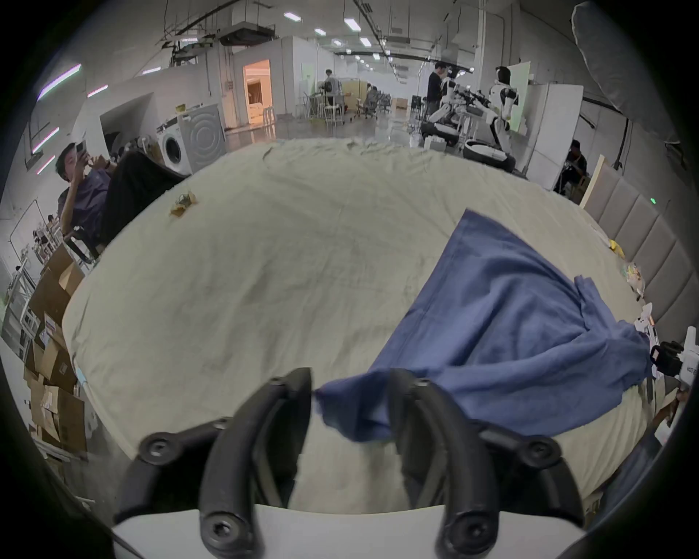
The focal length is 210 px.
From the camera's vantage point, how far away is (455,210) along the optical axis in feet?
1.29

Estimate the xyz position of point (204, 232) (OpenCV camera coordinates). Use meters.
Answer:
(-0.280, -0.092, 0.331)

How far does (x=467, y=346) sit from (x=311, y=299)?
18.6 centimetres

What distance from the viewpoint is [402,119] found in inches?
182.39

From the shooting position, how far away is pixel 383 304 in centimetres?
23.6

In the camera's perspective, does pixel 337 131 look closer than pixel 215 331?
No

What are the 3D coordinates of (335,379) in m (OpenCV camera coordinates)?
(-0.013, 0.093, 0.181)

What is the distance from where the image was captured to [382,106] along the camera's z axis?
15.501 feet

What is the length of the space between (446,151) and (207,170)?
333.2 centimetres

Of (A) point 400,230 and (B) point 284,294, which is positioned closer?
(B) point 284,294

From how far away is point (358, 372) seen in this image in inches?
7.27

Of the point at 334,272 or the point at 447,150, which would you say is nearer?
the point at 334,272

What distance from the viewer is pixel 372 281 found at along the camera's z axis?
0.846 ft

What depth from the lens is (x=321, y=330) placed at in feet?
0.70

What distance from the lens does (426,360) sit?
19.0 cm

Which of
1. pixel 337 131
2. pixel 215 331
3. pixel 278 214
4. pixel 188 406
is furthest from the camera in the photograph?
pixel 337 131

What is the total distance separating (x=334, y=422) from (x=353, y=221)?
300 mm

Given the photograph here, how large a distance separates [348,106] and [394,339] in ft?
22.86

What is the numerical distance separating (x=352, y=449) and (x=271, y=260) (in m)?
0.25

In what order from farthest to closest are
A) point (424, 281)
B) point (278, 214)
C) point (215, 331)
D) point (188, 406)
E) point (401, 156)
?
point (401, 156), point (278, 214), point (424, 281), point (215, 331), point (188, 406)

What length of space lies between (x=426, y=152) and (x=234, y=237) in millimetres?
803

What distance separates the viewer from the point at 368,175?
1.600ft

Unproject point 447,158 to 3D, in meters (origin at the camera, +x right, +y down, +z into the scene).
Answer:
(0.395, -0.494, 0.688)
